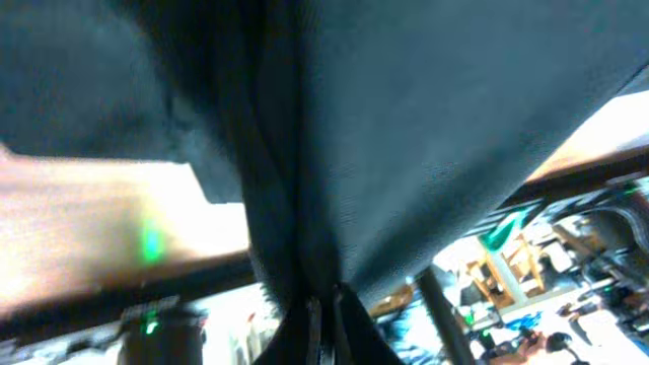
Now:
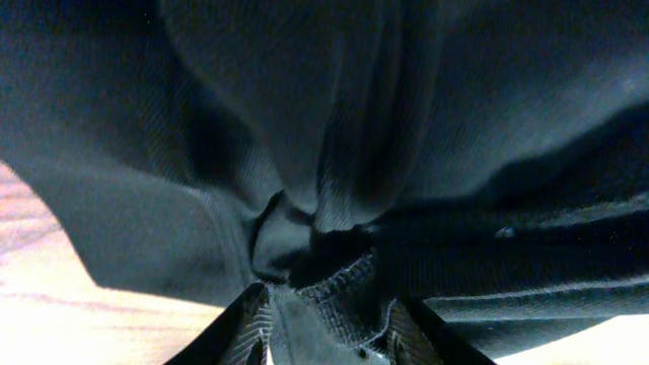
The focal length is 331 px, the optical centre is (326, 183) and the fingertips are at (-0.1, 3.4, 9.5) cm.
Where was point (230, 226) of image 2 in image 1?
[147, 83]
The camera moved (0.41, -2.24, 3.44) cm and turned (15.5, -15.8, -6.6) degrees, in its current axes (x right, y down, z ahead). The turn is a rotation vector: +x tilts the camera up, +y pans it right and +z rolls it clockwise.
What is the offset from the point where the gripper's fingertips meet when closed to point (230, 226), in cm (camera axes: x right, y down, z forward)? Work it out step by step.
In image 1: (147, 83)
Lens distortion: small
Corrected for the turn = (147, 83) rotated by (-15.5, 15.8, 6.6) degrees = (263, 168)
Shift in y = 168 − 226 = -58 px
Pixels from centre = 168 − 183 = -15 px
Depth = (focal length × move down − pixels from centre × move ahead) / shift = (331 × (-2.24) − (-15) × 3.44) / (-58) = (-741.44 − (-51.6)) / (-58) = -689.84 / (-58) = 11.9 cm
Right of the camera = (x − centre x) × depth / focal length = (230 − 326) × 11.9 / 331 = -3.5 cm
Down from the camera = (y − centre y) × depth / focal length = (226 − 183) × 11.9 / 331 = 1.5 cm
From the fingertips = (right, down, depth) − fingertips = (-3.5, 1.5, 11.9) − (-0.1, 3.4, 9.5) = (-3.4, -1.9, 2.4) cm
Between the fingers? no
